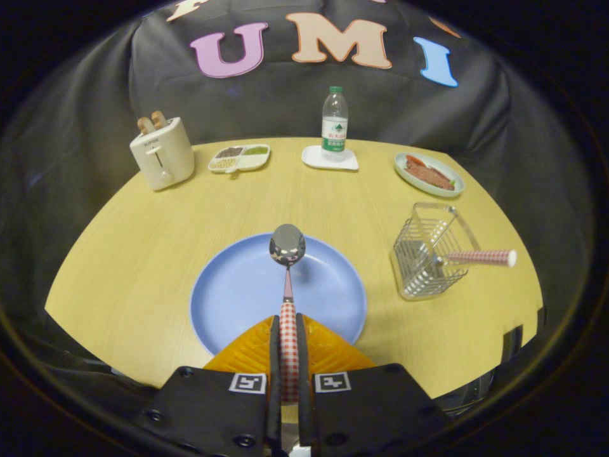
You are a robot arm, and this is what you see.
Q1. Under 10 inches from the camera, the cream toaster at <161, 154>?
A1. No.

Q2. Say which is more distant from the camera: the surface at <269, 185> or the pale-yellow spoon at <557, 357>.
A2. Pale-yellow spoon not visible.

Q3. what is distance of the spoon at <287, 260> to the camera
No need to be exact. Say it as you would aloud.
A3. Eight inches.

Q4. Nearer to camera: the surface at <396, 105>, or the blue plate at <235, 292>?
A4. The blue plate at <235, 292>.

